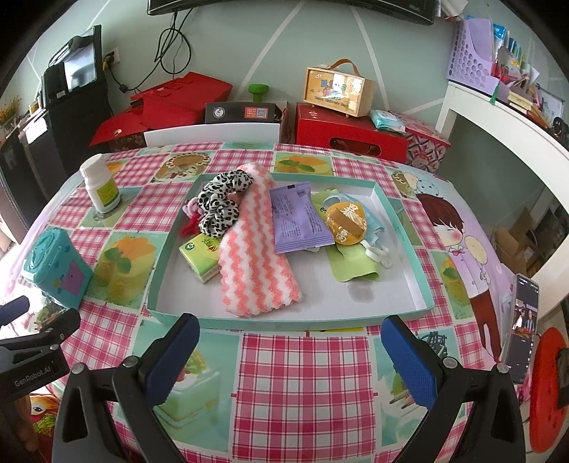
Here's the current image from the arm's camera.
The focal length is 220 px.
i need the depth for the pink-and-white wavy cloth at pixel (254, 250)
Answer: Around 216 mm.
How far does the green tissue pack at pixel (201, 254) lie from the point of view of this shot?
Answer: Around 216 mm.
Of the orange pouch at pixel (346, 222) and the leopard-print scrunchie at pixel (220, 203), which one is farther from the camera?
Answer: The orange pouch.
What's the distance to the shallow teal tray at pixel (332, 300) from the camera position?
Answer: Around 222 mm.
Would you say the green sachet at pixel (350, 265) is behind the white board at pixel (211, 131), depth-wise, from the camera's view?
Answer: Nope.
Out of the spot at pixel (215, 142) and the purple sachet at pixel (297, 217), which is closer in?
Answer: The purple sachet at pixel (297, 217).
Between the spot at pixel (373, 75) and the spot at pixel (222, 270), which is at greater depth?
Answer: The spot at pixel (373, 75).
